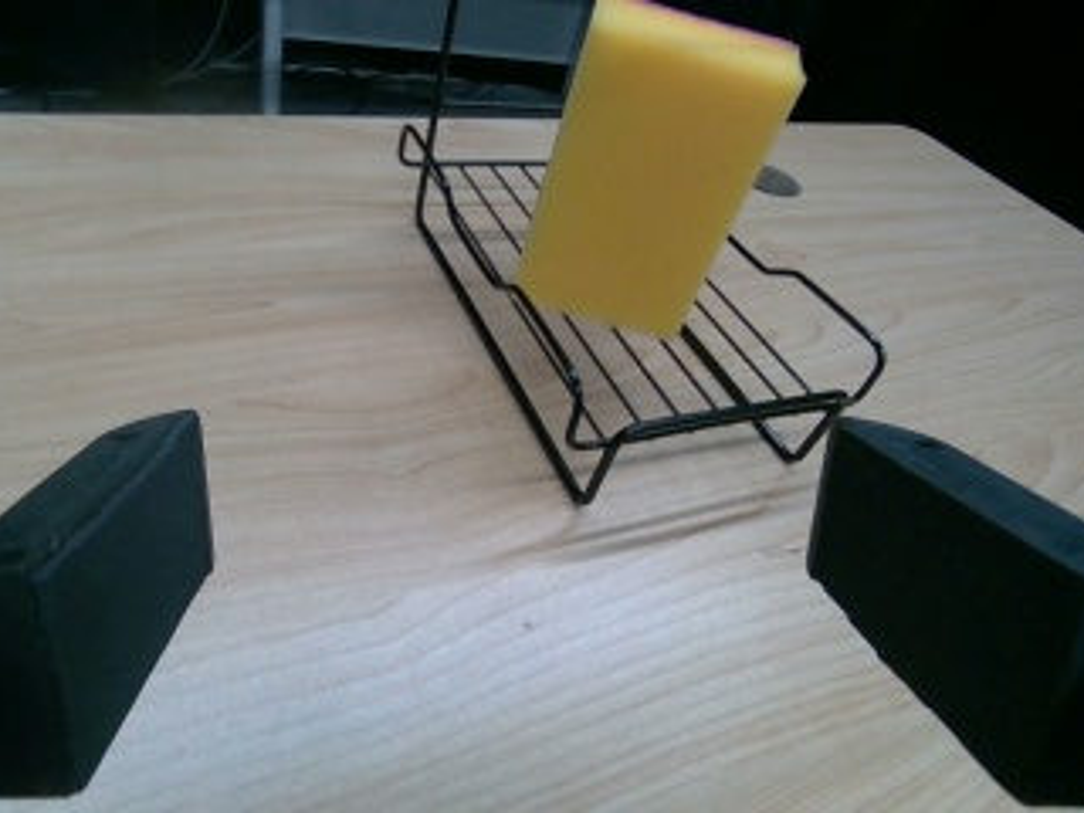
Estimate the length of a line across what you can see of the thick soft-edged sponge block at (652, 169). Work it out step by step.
Physical span ≈ 6.7 cm
Endpoints: (558, 142), (743, 196)
Span in pixels = √((743 - 558)² + (196 - 142)²) = 193 px
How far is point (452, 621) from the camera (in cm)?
23.4
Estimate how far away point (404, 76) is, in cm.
199.2
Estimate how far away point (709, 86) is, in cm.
23.2
